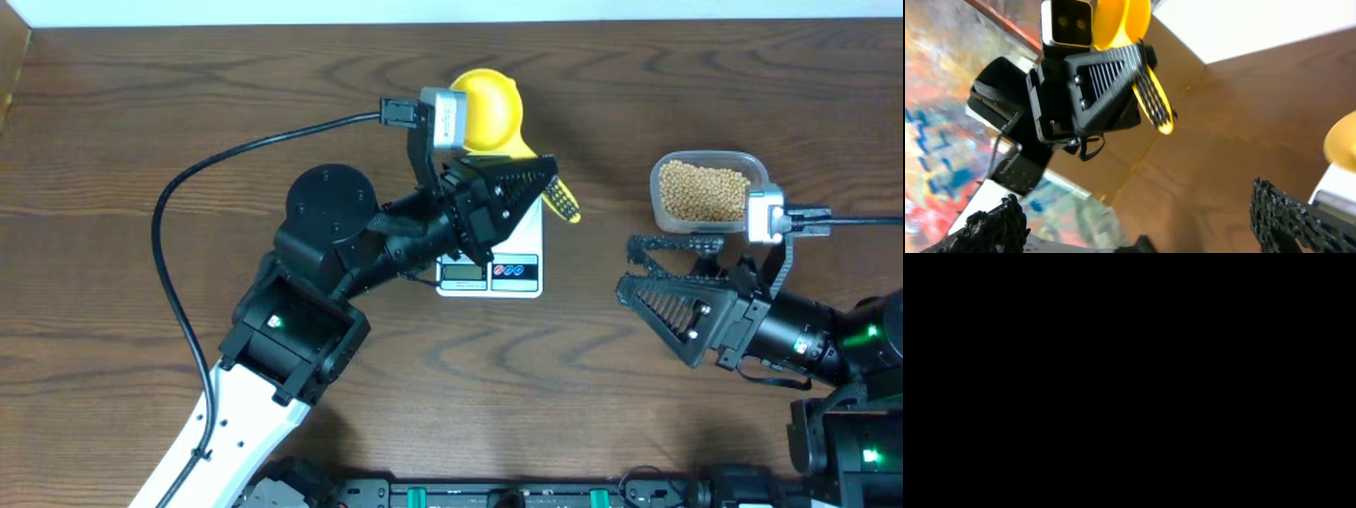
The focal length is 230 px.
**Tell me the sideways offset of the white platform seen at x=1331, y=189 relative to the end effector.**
Right 12.6 in.

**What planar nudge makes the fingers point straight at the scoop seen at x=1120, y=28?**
Left 0.3 in, up 2.6 in.

